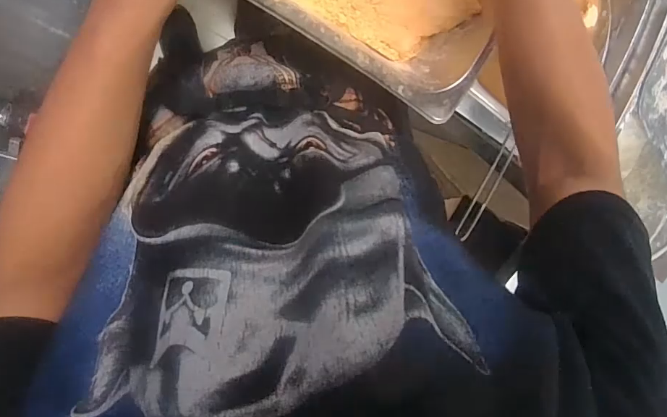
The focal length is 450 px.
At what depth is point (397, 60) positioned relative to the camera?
425mm

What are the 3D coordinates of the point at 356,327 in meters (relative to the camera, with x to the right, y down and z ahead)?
(0.007, 0.031, 0.115)

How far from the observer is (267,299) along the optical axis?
144 mm

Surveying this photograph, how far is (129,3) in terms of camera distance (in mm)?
231

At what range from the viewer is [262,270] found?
158mm

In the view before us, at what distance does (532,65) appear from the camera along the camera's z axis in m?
0.31

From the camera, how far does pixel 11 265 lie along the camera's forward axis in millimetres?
230

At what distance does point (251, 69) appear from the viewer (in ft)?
1.16

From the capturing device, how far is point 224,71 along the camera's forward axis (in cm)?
35.7

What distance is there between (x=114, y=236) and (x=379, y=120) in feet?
0.80

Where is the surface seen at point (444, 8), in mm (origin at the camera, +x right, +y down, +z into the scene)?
(116, -183, 389)

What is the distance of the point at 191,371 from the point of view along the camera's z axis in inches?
4.86

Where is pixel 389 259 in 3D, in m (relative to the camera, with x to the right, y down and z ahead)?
(0.018, 0.016, 0.142)
